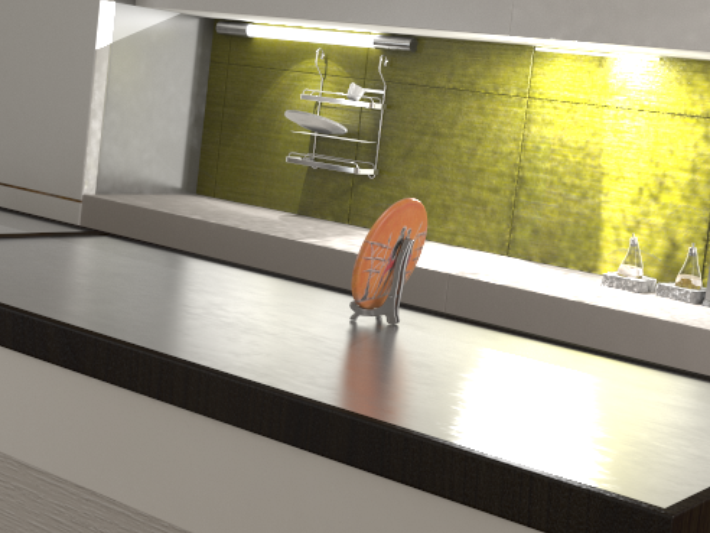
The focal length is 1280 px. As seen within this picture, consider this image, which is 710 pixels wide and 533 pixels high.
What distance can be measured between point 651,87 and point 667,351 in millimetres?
773

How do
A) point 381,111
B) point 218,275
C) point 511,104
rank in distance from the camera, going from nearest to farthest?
point 218,275, point 511,104, point 381,111

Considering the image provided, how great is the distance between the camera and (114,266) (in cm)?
216

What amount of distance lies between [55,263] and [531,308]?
1095 mm

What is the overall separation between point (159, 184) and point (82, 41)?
50cm

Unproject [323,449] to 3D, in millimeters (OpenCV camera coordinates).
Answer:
(-34, 197, 1388)

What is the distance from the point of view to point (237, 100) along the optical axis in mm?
3857

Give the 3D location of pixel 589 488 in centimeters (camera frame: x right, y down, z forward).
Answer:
(22, 21, 121)

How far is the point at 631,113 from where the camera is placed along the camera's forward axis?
122 inches

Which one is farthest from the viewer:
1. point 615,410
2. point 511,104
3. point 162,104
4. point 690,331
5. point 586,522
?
point 162,104

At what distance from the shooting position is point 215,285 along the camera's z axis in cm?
210

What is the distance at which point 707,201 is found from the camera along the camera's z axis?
3.00 meters

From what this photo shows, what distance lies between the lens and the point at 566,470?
128cm

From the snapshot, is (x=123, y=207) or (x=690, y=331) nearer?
(x=690, y=331)

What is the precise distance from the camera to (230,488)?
148 centimetres

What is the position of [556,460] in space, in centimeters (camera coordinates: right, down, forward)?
(20, 19, 131)

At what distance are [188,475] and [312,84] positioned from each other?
2.30m

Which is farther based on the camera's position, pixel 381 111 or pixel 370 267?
pixel 381 111

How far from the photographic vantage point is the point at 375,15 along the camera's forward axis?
3.13 m

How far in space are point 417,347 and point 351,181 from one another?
1.86 meters

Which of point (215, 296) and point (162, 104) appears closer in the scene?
point (215, 296)

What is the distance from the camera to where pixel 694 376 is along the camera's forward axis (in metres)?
1.81

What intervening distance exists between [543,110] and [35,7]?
1522mm
